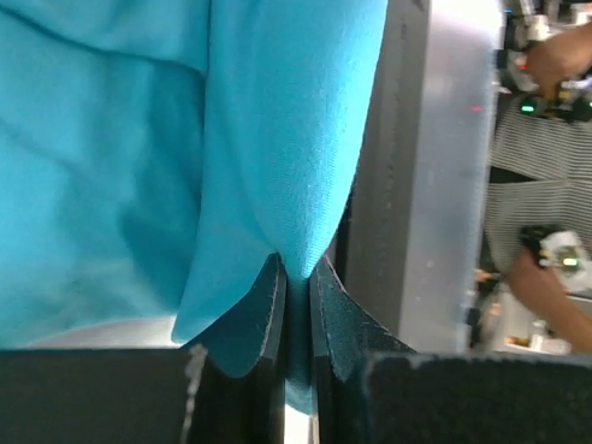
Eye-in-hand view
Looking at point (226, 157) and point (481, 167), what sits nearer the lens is point (226, 157).
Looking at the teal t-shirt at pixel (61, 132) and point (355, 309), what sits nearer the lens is point (355, 309).
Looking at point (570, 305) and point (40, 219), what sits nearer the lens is point (40, 219).
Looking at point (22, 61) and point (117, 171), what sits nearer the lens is point (22, 61).
